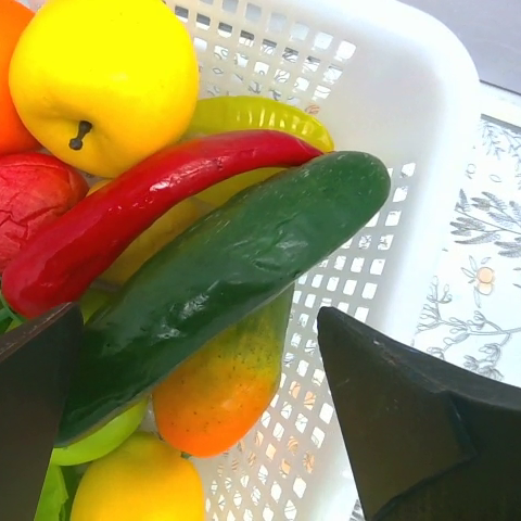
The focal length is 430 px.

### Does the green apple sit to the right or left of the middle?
left

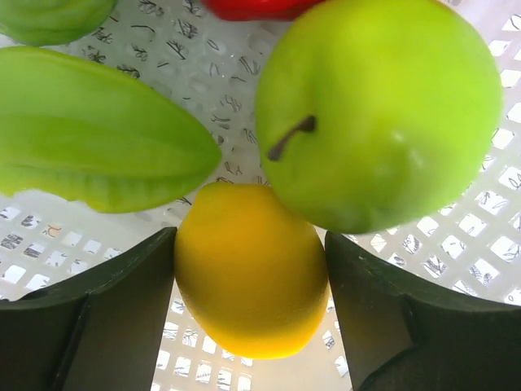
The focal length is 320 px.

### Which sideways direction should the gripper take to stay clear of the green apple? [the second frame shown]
left

